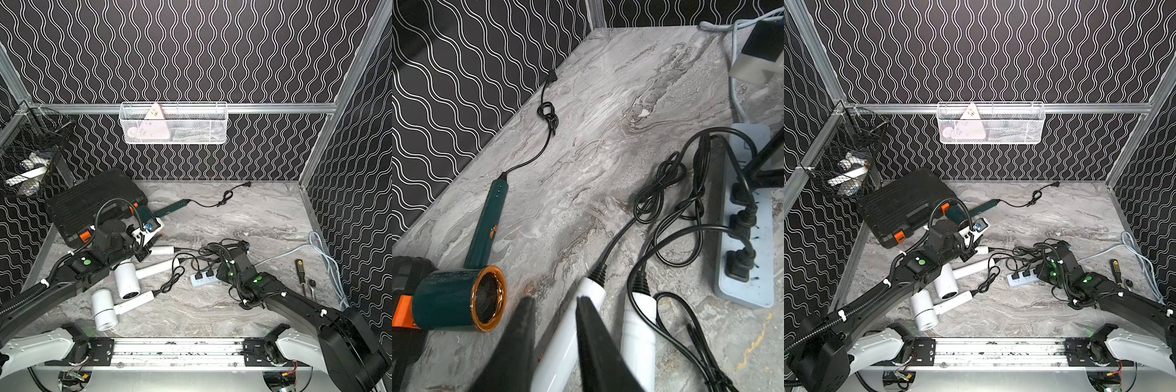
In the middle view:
The straight-line distance between the gripper tips and the green dryer at x=451, y=302 is 0.235 metres.
Lining my fingers up with the pale blue power strip at x=753, y=289 takes a sideways move of 0.197 metres right.
